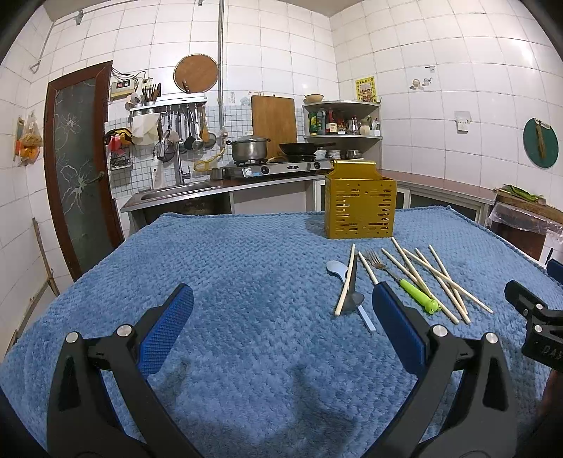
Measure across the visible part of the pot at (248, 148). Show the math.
Real size ≈ 16.5 cm
Edge pixels: (247, 135), (250, 160)
Apparent size = √((250 − 247)² + (160 − 135)²) = 25 px
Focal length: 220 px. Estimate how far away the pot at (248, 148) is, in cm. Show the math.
Depth = focal length × real size ÷ apparent size = 220 × 16.5 ÷ 25 = 145.2 cm
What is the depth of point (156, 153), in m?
1.330
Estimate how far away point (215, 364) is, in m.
0.180
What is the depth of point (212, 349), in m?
0.198
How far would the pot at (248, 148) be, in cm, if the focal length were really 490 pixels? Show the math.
Depth = focal length × real size ÷ apparent size = 490 × 16.5 ÷ 25 = 323.4 cm
